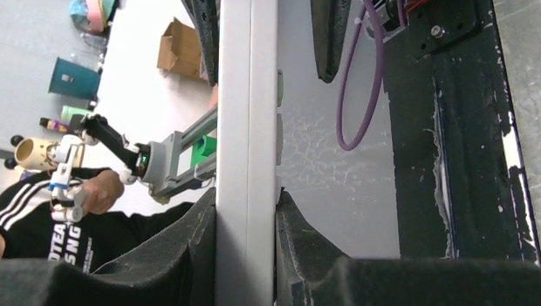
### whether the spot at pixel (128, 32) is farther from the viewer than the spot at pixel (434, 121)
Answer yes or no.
yes

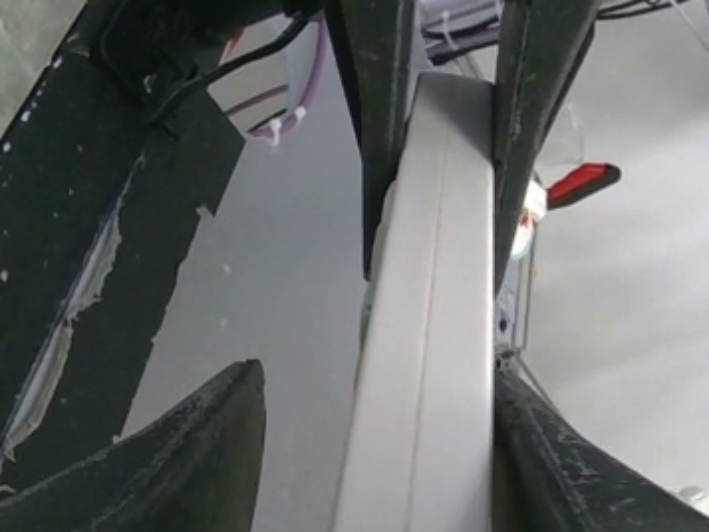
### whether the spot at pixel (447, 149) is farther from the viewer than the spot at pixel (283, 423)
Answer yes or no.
no

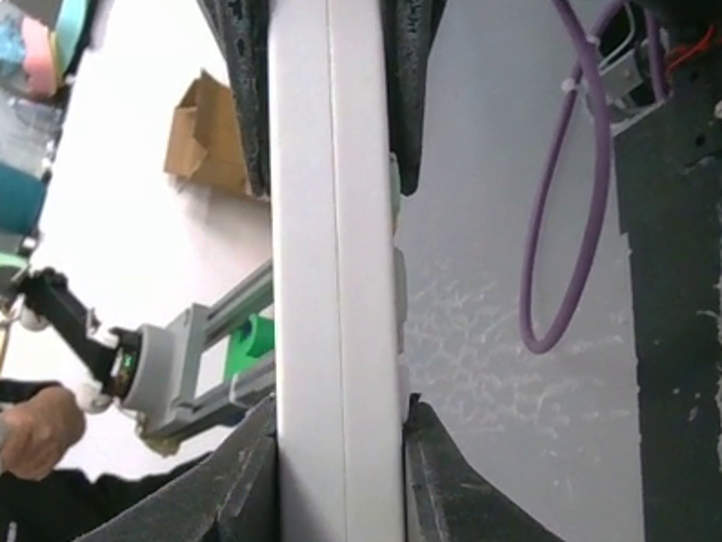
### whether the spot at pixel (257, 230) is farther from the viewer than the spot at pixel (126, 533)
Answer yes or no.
yes

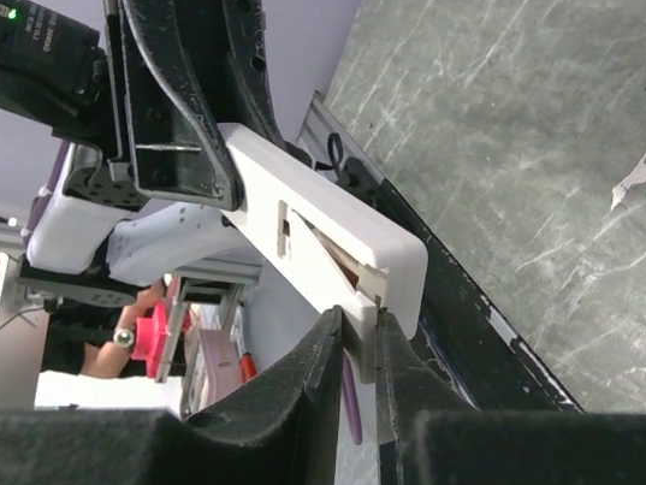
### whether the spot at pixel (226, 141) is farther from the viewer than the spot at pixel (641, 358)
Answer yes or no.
no

